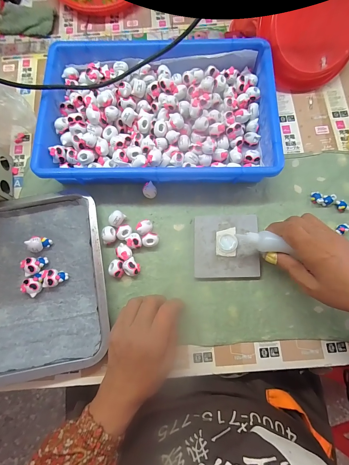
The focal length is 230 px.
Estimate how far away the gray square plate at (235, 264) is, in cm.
35.4
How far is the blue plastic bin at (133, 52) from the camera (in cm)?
37.8
